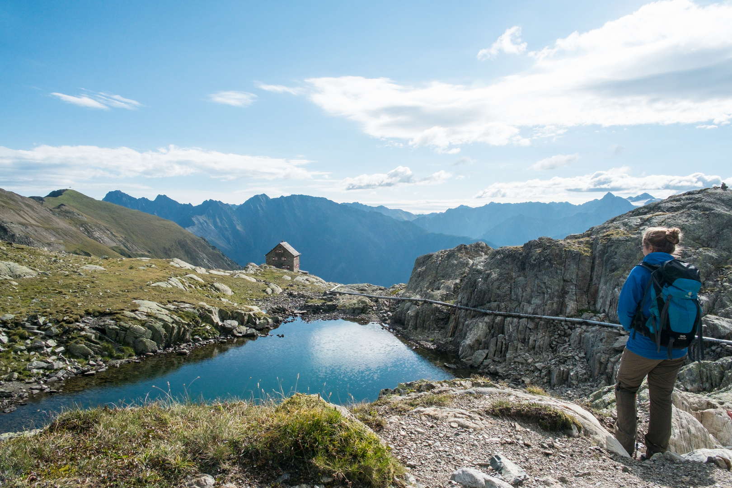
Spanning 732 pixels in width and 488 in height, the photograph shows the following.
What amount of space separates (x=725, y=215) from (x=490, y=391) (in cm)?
2658

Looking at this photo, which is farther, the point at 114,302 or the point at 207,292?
the point at 207,292

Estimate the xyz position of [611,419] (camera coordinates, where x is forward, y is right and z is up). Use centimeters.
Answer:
(977, 691, -492)

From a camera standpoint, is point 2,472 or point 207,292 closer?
point 2,472

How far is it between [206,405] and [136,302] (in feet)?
101

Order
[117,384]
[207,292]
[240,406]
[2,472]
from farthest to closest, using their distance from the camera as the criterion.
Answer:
1. [207,292]
2. [117,384]
3. [240,406]
4. [2,472]

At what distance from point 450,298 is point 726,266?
23.5m

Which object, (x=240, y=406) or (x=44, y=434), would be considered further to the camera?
(x=240, y=406)

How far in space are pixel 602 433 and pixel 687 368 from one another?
1142cm

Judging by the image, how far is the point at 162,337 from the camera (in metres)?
30.8

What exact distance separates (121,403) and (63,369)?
10.9 m

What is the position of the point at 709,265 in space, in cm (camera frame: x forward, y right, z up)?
(2273, 2247, -141)

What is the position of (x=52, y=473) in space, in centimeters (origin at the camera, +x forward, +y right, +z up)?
(486, -439, -321)

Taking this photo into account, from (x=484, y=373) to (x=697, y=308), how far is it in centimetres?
2288

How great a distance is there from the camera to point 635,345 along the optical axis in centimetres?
714

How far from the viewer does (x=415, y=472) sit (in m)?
5.91

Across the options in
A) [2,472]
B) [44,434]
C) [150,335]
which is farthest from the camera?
[150,335]

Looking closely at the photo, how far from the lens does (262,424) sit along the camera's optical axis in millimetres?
6203

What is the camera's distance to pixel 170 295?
3753 cm

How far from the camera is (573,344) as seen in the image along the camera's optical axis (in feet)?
83.8

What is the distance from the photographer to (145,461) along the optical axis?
514 centimetres

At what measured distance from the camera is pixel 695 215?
86.4ft

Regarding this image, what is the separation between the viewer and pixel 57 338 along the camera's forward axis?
25.9m
